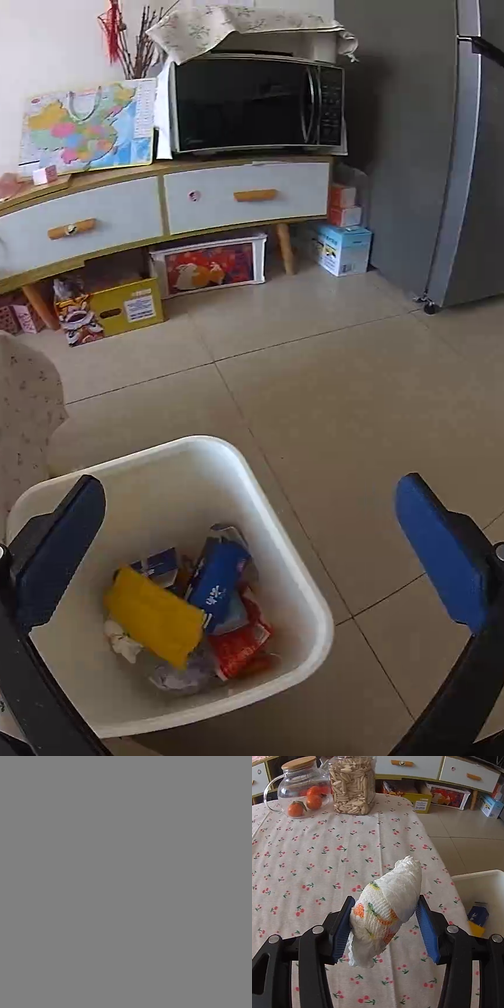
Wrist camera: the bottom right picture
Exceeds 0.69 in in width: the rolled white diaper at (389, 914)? Yes
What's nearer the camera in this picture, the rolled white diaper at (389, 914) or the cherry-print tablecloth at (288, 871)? rolled white diaper
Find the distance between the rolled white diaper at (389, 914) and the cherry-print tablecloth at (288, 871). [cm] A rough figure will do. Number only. 22
